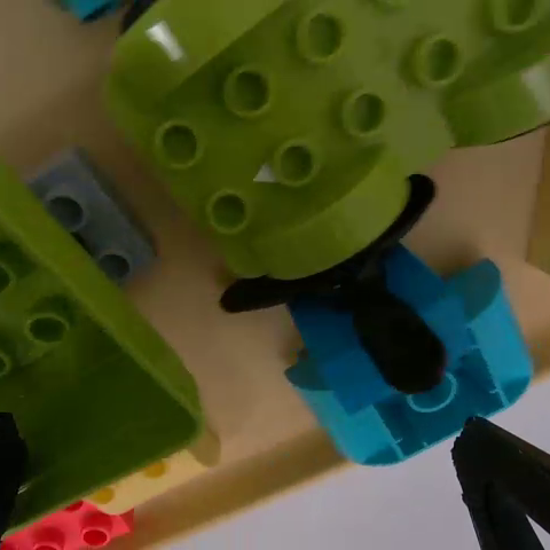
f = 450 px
In the plane perpendicular to the gripper's axis, the tool must move to align with the blue block at [336, 358] by 2.1 cm to the right and 1.7 cm up.
The green tub block at [101, 379] lies roughly 3.5 cm from the fingertips.
The approach depth from the fingertips to the blue block at [336, 358] is about 0.7 cm.
